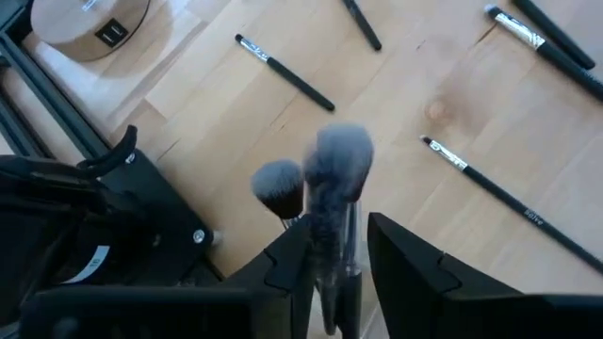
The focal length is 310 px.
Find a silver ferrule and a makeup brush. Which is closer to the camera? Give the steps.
Silver ferrule: at (448, 155), depth ≈ 22.0 cm
Makeup brush: at (277, 180), depth ≈ 12.7 cm
Depths: 12.7 < 22.0
Answer: makeup brush
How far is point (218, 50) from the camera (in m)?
0.309
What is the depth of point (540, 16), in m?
0.232
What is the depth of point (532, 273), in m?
0.186
